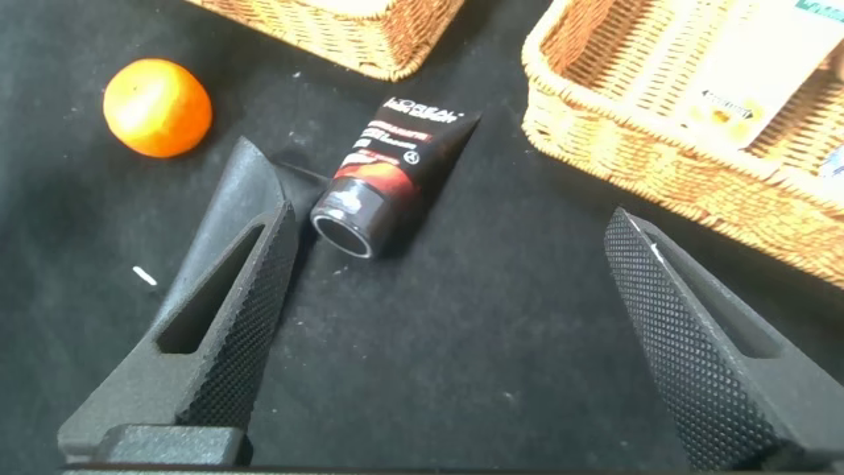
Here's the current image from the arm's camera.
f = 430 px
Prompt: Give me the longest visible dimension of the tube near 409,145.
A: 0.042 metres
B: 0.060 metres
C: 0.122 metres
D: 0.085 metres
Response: C

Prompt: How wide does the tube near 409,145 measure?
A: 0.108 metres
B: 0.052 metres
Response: B

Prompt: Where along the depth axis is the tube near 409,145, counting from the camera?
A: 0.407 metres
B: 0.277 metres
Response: B

